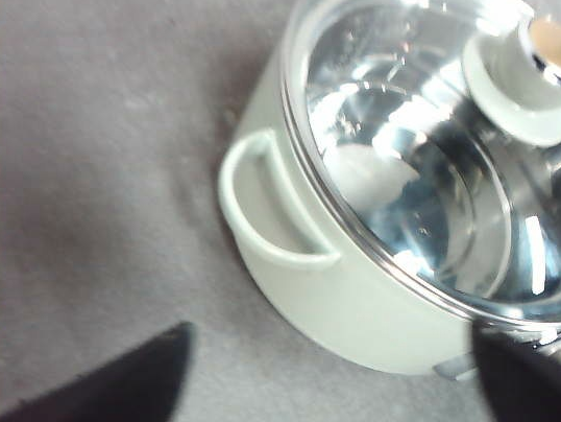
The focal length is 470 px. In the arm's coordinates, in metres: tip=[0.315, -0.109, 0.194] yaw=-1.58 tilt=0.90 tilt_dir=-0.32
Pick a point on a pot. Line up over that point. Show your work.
Pot: at (334, 302)
Going straight down, the gripper lands at: (222, 417)
Error right in the picture ≈ 0.037 m
Error up in the picture ≈ 0.046 m
Picture right, in the arm's axes = (cos(yaw), sin(yaw)) = (cos(-1.58), sin(-1.58)) = (-0.009, -1.000)
Picture up, in the arm's axes = (-sin(yaw), cos(yaw)) = (1.000, -0.009)
Move = error right × picture right + error up × picture up = 0.037 × (-0.009, -1.000) + 0.046 × (1.000, -0.009) = (0.046, -0.037) m
Goal = tip + move = (0.315, -0.109) + (0.046, -0.037) = (0.361, -0.146) m
Length of the move = √(0.046² + (-0.037)²) = 0.059 m
Lined up before moving (within 0.02 m)? 0.059 ≥ 0.02, so no
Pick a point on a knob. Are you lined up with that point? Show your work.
Knob: at (527, 72)
Going straight down, the gripper lands at: (222, 417)
Error right in the picture ≈ 0.090 m
Error up in the picture ≈ 0.126 m
Picture right, in the arm's axes = (cos(yaw), sin(yaw)) = (cos(-1.58), sin(-1.58)) = (-0.009, -1.000)
Picture up, in the arm's axes = (-sin(yaw), cos(yaw)) = (1.000, -0.009)
Move = error right × picture right + error up × picture up = 0.090 × (-0.009, -1.000) + 0.126 × (1.000, -0.009) = (0.125, -0.091) m
Goal = tip + move = (0.315, -0.109) + (0.125, -0.091) = (0.440, -0.200) m
Length of the move = √(0.125² + (-0.091)²) = 0.155 m
Lined up (within 0.02 m)? 0.155 ≥ 0.02, so no
